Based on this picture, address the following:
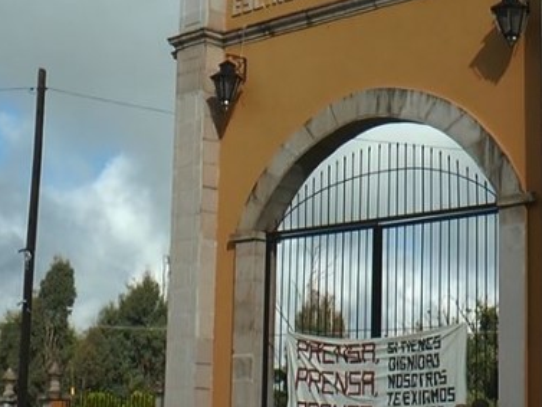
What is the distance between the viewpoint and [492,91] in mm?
14777

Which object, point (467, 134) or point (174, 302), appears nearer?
point (467, 134)

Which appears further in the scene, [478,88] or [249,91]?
[249,91]

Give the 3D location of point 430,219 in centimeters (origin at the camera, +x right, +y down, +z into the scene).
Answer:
(177, 17, 1518)

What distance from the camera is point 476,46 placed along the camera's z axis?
49.2ft

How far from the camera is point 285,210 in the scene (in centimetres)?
1721

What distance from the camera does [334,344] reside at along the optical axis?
16.0m

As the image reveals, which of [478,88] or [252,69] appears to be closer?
[478,88]

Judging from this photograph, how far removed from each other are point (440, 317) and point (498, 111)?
2324 mm

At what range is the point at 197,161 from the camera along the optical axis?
1794 cm

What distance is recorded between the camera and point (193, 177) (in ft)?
58.8

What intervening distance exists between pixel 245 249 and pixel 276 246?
399 millimetres

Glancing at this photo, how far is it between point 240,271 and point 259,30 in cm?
312

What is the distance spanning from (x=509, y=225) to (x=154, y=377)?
46274 millimetres

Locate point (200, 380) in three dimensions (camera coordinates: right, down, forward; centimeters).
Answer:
(-89, 224, 1744)

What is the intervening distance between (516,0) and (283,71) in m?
3.95

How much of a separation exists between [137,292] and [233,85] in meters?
46.8

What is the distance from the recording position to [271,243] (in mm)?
17209

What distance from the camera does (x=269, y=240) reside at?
1719 cm

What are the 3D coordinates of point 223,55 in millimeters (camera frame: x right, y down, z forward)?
(-628, -1965, 18320)

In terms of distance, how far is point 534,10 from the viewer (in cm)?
1440
